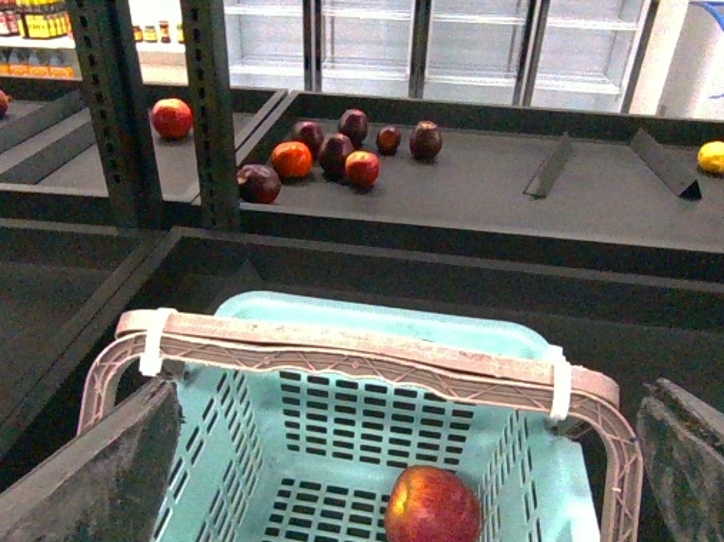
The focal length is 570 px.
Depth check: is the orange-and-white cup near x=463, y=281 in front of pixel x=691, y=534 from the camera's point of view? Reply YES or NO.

I can't find the orange-and-white cup in this picture.

